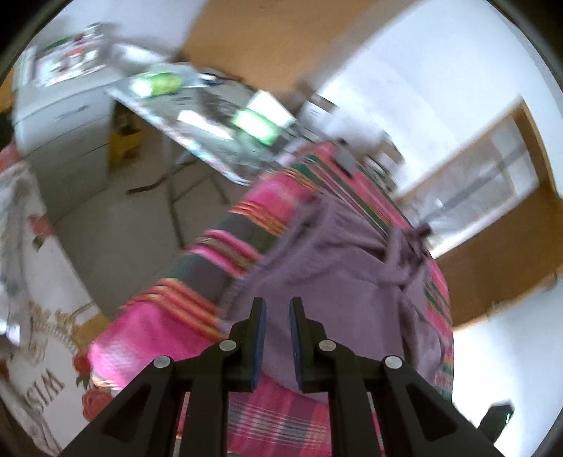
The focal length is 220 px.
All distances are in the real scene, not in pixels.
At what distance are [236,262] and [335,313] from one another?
12.9 centimetres

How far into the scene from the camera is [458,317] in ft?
3.29

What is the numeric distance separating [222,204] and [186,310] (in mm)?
1024

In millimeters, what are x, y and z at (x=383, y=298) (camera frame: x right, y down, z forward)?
(167, 83, 309)

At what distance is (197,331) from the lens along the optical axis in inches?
6.30

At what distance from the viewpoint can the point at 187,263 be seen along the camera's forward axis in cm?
18.7

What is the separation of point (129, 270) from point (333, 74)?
1.60 metres

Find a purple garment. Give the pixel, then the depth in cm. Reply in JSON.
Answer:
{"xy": [338, 281], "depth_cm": 26.4}

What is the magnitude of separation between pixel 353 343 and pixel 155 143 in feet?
4.52

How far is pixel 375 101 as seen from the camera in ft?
3.64

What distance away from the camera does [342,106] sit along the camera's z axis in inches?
48.41

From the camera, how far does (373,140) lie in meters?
1.28

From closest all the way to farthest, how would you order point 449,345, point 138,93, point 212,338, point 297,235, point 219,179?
point 212,338 → point 297,235 → point 138,93 → point 449,345 → point 219,179

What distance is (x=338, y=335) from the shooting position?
0.23 meters

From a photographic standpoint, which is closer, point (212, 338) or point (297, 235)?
point (212, 338)

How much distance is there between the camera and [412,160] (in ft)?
4.05

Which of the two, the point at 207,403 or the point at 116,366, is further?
the point at 116,366

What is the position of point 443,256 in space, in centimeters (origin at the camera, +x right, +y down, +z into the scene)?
(159.9, 9.2, 165.3)
